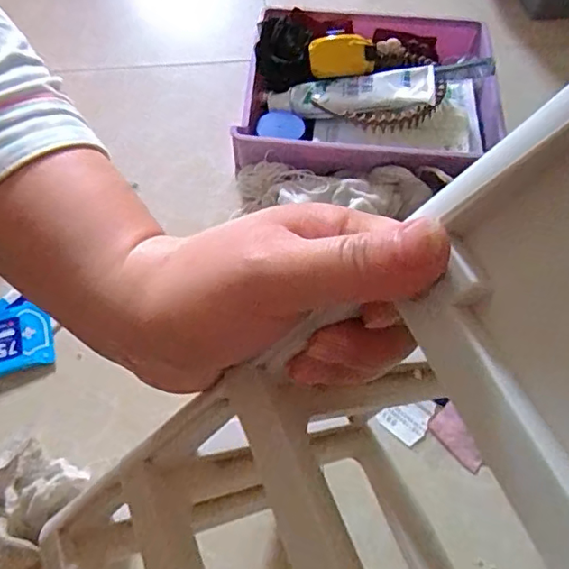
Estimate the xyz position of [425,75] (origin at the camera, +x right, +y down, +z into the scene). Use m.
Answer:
(0.137, -0.205, 0.524)

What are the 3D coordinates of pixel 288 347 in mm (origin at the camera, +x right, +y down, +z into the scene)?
(1, 21, 207)

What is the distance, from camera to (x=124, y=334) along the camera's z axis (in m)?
0.20

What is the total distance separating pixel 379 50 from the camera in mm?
577

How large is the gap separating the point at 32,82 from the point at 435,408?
1.221ft

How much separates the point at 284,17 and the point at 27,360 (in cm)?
40.8

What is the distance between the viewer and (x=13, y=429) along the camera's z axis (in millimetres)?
457

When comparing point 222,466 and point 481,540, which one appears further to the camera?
point 481,540

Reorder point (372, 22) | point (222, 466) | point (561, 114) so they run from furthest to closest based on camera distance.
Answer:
point (372, 22), point (222, 466), point (561, 114)

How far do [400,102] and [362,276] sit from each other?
39.8 cm

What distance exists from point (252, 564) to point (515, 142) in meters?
0.36

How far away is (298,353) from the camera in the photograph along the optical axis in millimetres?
208

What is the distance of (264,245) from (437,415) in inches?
12.99

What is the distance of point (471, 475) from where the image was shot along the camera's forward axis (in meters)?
0.45

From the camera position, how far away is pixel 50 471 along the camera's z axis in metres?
0.43

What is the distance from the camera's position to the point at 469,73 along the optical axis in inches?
20.94

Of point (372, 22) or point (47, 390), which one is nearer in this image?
point (47, 390)

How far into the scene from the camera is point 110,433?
46.3 cm

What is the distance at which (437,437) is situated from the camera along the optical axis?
18.17 inches

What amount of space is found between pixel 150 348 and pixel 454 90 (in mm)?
472

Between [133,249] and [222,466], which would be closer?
[133,249]

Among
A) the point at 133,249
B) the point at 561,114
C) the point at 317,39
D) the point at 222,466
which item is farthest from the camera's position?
the point at 317,39

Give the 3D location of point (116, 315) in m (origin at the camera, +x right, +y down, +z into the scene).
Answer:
(-0.058, 0.009, 0.199)
